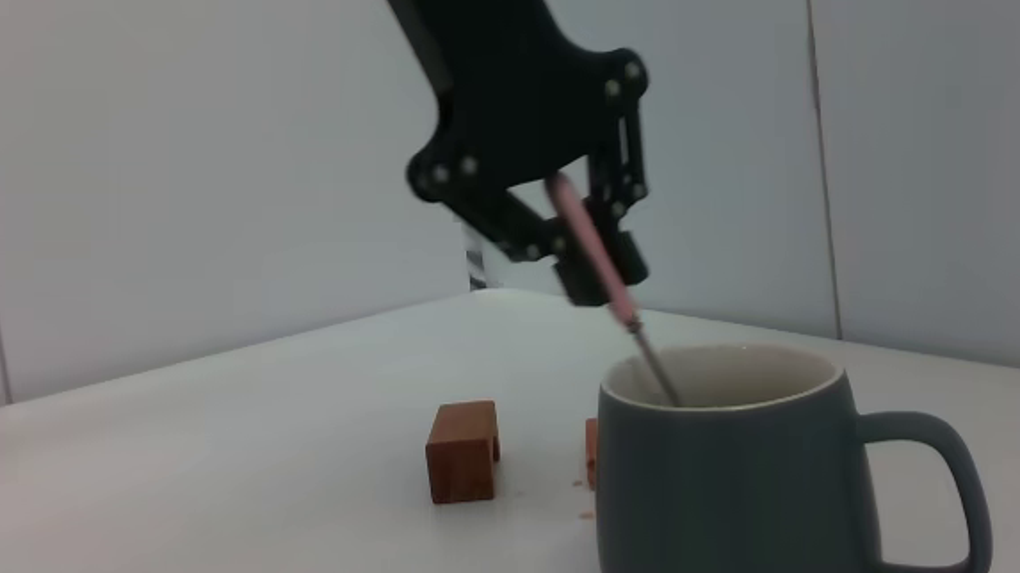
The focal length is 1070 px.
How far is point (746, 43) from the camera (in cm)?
74.4
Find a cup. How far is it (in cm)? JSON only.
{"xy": [736, 509], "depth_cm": 32.7}
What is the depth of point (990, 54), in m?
0.606
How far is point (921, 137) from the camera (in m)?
0.650
